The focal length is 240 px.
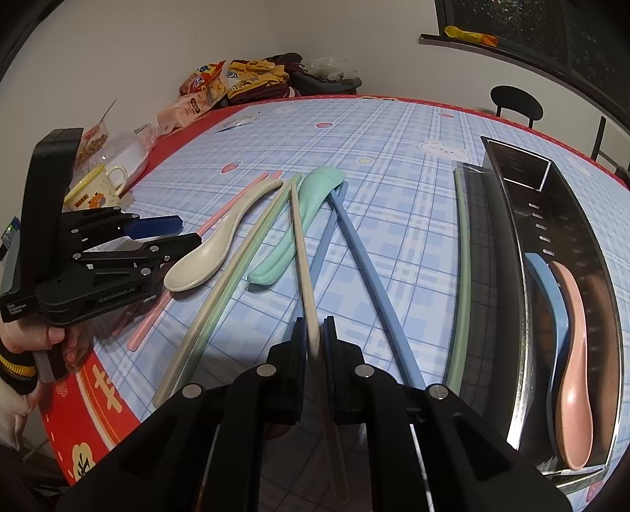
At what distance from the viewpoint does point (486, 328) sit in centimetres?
11.1

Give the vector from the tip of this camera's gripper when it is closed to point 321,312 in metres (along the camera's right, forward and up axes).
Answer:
(0.004, 0.010, 0.007)

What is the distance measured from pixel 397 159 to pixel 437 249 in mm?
132

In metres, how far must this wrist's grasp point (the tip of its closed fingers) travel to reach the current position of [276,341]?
0.024

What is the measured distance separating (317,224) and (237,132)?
33.4 centimetres

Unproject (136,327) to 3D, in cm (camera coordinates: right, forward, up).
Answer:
(-14.4, 15.3, -5.3)

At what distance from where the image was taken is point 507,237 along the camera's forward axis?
11.1cm

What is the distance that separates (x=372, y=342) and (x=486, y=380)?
0.070 m

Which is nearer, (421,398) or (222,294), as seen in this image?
(421,398)

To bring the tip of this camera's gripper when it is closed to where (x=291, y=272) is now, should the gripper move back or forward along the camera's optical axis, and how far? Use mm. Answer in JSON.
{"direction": "forward", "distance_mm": 33}

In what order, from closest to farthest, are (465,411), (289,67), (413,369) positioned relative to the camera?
(465,411)
(413,369)
(289,67)

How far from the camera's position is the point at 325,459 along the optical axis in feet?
0.285

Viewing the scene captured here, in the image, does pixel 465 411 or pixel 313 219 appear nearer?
pixel 465 411

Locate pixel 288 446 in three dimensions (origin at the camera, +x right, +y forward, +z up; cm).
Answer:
(-1.2, 9.3, -9.1)

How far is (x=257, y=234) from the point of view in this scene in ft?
0.619

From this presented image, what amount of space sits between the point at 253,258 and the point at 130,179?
383 mm

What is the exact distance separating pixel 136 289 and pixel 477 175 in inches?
12.74

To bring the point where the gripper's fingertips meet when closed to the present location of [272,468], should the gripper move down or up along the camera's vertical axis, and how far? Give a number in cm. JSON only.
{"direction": "down", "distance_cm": 6.5}

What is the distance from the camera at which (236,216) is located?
0.194 metres

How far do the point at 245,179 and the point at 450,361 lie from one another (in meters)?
0.261

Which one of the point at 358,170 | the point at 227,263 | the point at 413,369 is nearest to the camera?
the point at 413,369

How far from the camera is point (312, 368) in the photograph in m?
0.115

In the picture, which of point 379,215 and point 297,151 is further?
point 297,151

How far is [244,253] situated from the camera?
0.587ft

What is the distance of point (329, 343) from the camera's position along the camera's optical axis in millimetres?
99

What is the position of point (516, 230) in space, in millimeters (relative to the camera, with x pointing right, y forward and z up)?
(115, 100, 18)

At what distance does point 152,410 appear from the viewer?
0.109 m
